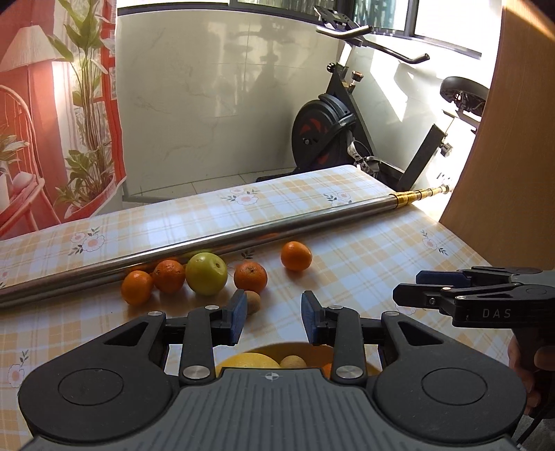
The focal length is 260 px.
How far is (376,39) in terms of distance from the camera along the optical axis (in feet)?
3.301

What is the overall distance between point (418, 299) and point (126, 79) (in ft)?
4.363

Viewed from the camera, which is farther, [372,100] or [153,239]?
[372,100]

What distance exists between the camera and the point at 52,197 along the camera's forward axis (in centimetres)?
59.3

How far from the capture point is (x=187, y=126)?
1.224m

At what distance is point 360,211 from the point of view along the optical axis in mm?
417

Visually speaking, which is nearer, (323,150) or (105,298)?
(105,298)

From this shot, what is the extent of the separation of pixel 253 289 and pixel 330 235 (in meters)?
0.166

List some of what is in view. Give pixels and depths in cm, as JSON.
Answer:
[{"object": "table", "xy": [364, 274], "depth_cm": 33.2}, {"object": "small pale brown fruit", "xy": [292, 362], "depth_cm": 20.2}, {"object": "large yellow fruit", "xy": [247, 360], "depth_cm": 17.4}]

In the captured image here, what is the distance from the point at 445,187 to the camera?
0.563 m

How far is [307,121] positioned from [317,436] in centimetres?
140.7

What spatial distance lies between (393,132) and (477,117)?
1.912 feet

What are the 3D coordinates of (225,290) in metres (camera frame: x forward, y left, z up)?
(0.292, 0.054, -0.063)

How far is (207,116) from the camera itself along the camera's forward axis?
124.8 cm

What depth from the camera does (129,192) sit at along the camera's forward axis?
123.8 cm

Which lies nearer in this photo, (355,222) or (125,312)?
(125,312)

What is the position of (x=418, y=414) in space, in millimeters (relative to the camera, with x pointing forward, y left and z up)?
(40, -32, -40)

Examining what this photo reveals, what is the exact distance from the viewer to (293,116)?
4.874 feet
